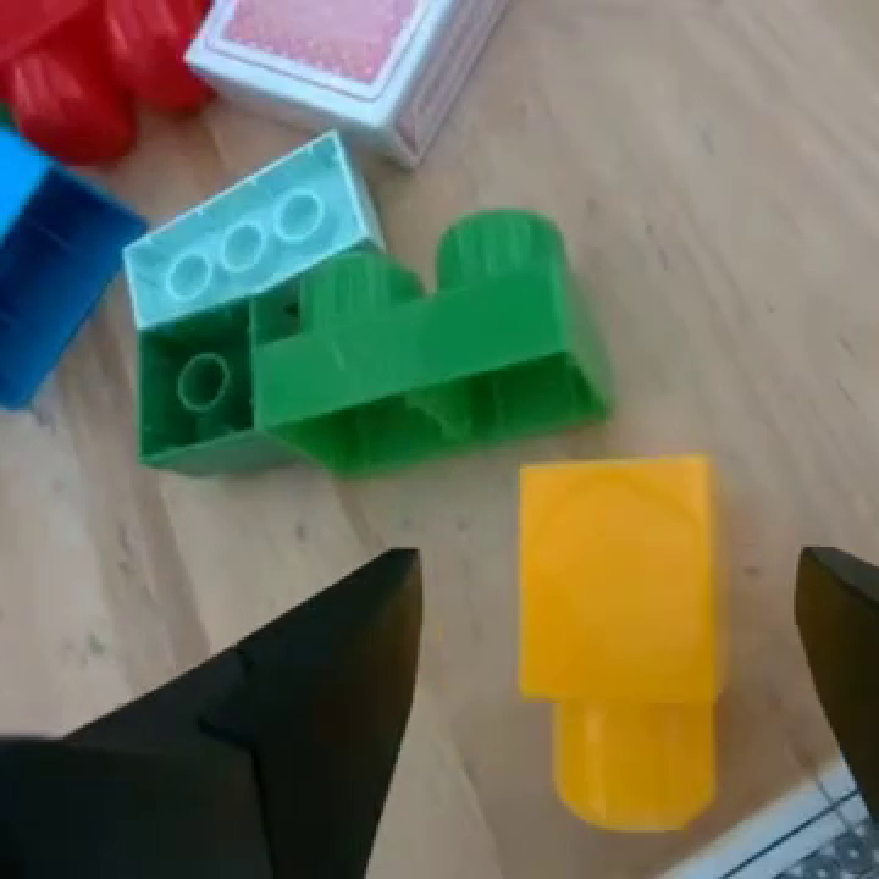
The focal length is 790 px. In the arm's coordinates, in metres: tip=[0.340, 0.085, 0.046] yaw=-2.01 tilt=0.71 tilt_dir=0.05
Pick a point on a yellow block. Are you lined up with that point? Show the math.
Yellow block: pixel (621, 609)
Spot straight below the gripper: (630, 585)
Gap right in the picture ≈ -0.001 m
Gap up in the picture ≈ -0.004 m
Picture right, in the arm's axes = (cos(yaw), sin(yaw)) = (cos(-2.01), sin(-2.01)) = (-0.425, -0.905)
Picture up, in the arm's axes = (-sin(yaw), cos(yaw)) = (0.905, -0.425)
Move = gap right * picture right + gap up * picture up = -0.001 * (-0.425, -0.905) + (-0.004) * (0.905, -0.425) = (-0.003, 0.003) m
Goal = tip + move = (0.340, 0.085) + (-0.003, 0.003) = (0.337, 0.088) m
Length of the move = sqrt((-0.003)^2 + 0.003^2) = 0.004 m
Lined up (within 0.02 m)? 0.004 < 0.02, so yes
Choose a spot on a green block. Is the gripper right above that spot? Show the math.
Green block: pixel (416, 377)
Spot straight below the gripper: (630, 585)
Gap right in the picture ≈ -0.037 m
Gap up in the picture ≈ 0.037 m
Picture right, in the arm's axes = (cos(yaw), sin(yaw)) = (cos(-2.01), sin(-2.01)) = (-0.425, -0.905)
Picture up, in the arm's axes = (-sin(yaw), cos(yaw)) = (0.905, -0.425)
Move = gap right * picture right + gap up * picture up = -0.037 * (-0.425, -0.905) + 0.037 * (0.905, -0.425) = (0.049, 0.018) m
Goal = tip + move = (0.340, 0.085) + (0.049, 0.018) = (0.389, 0.103) m
Length of the move = sqrt(0.049^2 + 0.018^2) = 0.052 m
Lined up (within 0.02 m)? 0.052 >= 0.02, so no
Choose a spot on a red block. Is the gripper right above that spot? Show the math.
Red block: pixel (69, 57)
Spot straight below the gripper: (630, 585)
Gap right in the picture ≈ -0.143 m
Gap up in the picture ≈ 0.137 m
Picture right, in the arm's axes = (cos(yaw), sin(yaw)) = (cos(-2.01), sin(-2.01)) = (-0.425, -0.905)
Picture up, in the arm's axes = (-sin(yaw), cos(yaw)) = (0.905, -0.425)
Move = gap right * picture right + gap up * picture up = -0.143 * (-0.425, -0.905) + 0.137 * (0.905, -0.425) = (0.185, 0.071) m
Goal = tip + move = (0.340, 0.085) + (0.185, 0.071) = (0.525, 0.156) m
Length of the move = sqrt(0.185^2 + 0.071^2) = 0.198 m
Lined up (within 0.02 m)? 0.198 >= 0.02, so no
